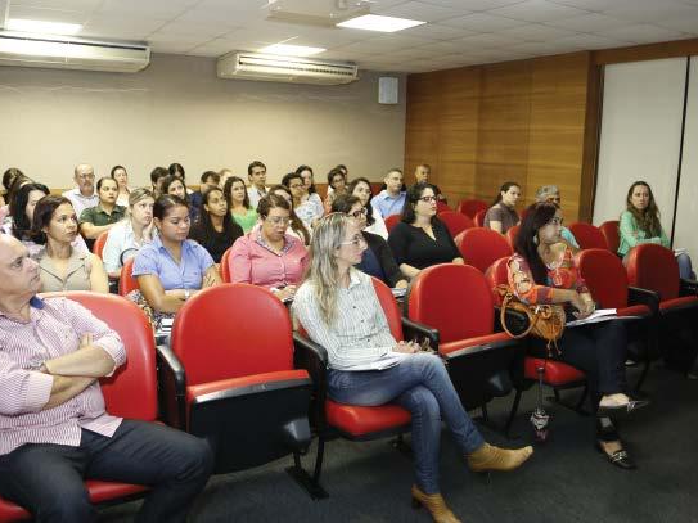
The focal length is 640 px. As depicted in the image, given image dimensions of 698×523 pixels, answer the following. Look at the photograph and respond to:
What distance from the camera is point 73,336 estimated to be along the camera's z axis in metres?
2.29

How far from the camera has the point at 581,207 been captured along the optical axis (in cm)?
785

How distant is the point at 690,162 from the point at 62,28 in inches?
277

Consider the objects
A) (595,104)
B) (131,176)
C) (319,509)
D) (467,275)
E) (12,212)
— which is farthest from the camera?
(131,176)

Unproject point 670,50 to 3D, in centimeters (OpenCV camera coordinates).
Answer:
(351, -231, 679)

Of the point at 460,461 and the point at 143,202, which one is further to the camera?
the point at 143,202

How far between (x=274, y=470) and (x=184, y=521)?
86cm

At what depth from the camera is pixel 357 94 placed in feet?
35.1

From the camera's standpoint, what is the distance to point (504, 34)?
6.76 metres

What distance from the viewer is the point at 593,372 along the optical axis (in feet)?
10.5

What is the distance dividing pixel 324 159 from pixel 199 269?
23.7ft

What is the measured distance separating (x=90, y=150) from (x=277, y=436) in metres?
7.48

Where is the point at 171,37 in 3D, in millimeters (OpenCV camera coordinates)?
(-2077, -2633, 7726)

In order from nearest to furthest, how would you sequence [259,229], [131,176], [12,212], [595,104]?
1. [259,229]
2. [12,212]
3. [595,104]
4. [131,176]

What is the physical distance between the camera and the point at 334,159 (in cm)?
1076

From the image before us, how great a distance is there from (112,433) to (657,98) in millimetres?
6978

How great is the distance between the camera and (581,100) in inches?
304

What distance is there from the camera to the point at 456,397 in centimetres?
272

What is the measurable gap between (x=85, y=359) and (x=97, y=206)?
14.7ft

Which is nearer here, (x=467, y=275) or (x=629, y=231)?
(x=467, y=275)

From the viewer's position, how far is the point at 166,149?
30.9 ft

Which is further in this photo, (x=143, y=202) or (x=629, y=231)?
(x=629, y=231)

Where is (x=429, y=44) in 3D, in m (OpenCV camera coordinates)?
(0.97, -2.60, 7.63)
